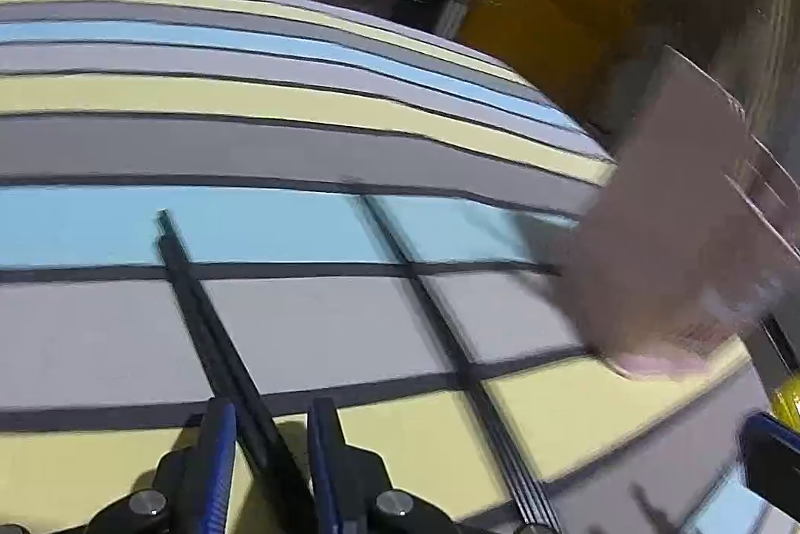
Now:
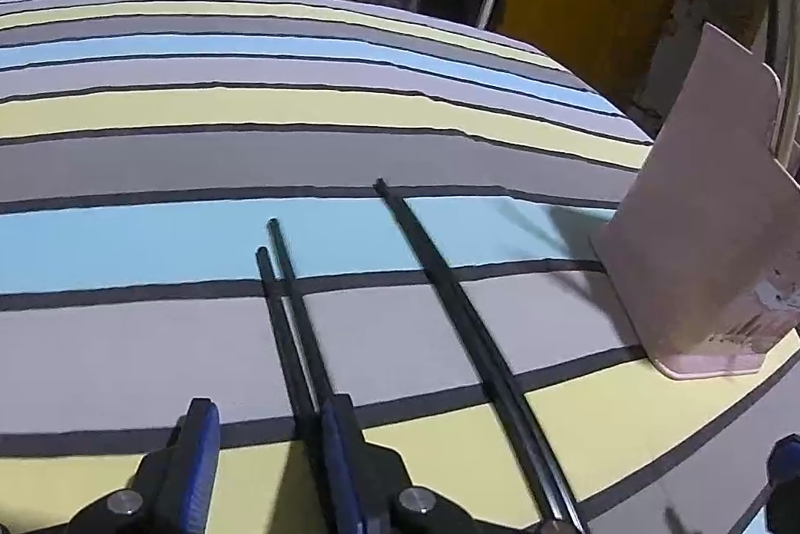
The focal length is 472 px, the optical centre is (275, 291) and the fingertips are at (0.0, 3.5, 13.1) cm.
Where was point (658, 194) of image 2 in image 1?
[619, 207]
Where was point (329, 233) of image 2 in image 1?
[298, 224]
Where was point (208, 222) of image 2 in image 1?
[188, 206]
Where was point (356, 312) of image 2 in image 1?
[324, 300]
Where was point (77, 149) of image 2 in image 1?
[55, 129]
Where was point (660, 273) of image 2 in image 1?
[616, 279]
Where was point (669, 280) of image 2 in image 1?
[624, 285]
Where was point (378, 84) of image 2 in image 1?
[347, 86]
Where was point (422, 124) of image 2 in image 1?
[389, 127]
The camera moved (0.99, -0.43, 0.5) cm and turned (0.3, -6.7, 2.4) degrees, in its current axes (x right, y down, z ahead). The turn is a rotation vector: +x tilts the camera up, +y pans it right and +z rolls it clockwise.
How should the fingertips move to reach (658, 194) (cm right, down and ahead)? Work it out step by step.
Same point in image 1: (619, 207)
Lens distortion: too large to triangulate
Estimated depth ~ 16.8 cm
Right of the camera ~ 18.5 cm
Down from the camera ~ -4.7 cm
Offset = (right, down, depth) - fingertips = (18.5, -4.7, 16.8) - (0.0, 3.5, 13.1) = (18.5, -8.2, 3.7) cm
Would closing now pinch that exact spot? no
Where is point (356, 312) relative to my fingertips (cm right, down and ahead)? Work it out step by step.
Same point in image 1: (324, 300)
Lens distortion: small
Corrected for the turn = (324, 300) rotated by (-0.3, 6.7, -2.4) degrees = (381, 299)
Disparity in x = 381 - 356 = 25 px
Pixels from centre = 381 - 275 = 106 px
Depth = (focal length * move right - pixels from centre * move ahead) / disparity = (472 * 0.99 - 106 * 0.5) / 25 = (467.28 - 53) / 25 = 414.28 / 25 = 16.6 cm
Right of the camera = (x - centre x) * depth / focal length = (356 - 275) * 16.6 / 472 = 2.8 cm
Down from the camera = (y - centre y) * depth / focal length = (312 - 291) * 16.6 / 472 = 0.7 cm
Offset = (right, down, depth) - fingertips = (2.8, 0.7, 16.6) - (0.0, 3.5, 13.1) = (2.8, -2.8, 3.5) cm
Would closing now pinch that exact spot? no
